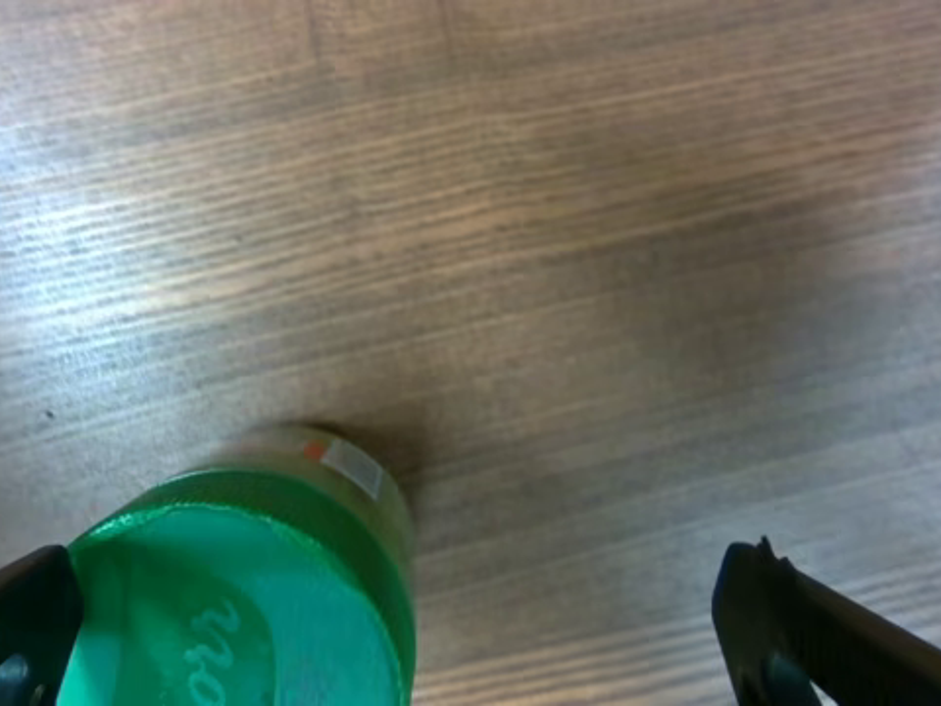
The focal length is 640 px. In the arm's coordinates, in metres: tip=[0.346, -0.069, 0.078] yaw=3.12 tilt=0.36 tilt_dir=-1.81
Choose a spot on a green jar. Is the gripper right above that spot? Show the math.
Green jar: at (244, 575)
Spot straight below the gripper: (379, 498)
Offset right in the picture ≈ -0.022 m
Offset up in the picture ≈ 0.000 m
Picture right, in the arm's axes = (cos(yaw), sin(yaw)) = (cos(3.12), sin(3.12)) = (-1.000, 0.022)
Picture up, in the arm's axes = (-sin(yaw), cos(yaw)) = (-0.022, -1.000)
Move = offset right * picture right + offset up * picture up = -0.022 * (-1.000, 0.022) + 0.000 * (-0.022, -1.000) = (0.022, 0.000) m
New position = tip + move = (0.346, -0.069) + (0.022, 0.000) = (0.368, -0.069) m
Distance to move = sqrt(0.022^2 + 0.000^2) = 0.022 m
Lined up (within 0.02 m)? 0.022 >= 0.02, so no
